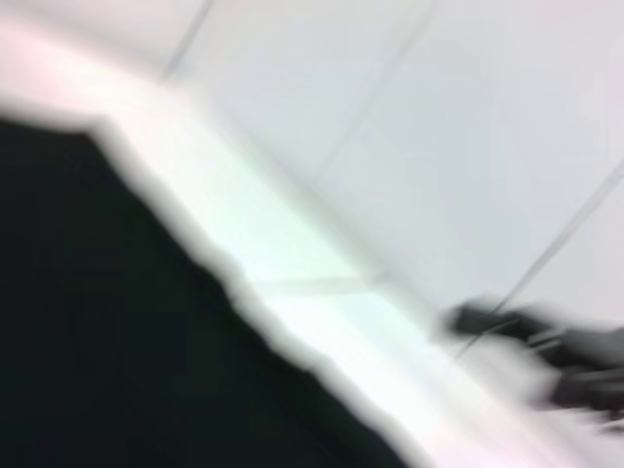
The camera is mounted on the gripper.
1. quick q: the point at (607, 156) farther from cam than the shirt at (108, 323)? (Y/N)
Y
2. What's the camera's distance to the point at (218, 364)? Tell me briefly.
Somewhere near 45.8 centimetres.
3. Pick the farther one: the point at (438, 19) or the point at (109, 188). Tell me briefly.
It's the point at (438, 19).
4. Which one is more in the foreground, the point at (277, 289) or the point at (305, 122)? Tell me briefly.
Pretty sure it's the point at (277, 289).
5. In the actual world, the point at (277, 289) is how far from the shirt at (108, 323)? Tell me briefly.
They're about 23.3 centimetres apart.
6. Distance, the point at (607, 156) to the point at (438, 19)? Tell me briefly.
I'd say 33.5 centimetres.
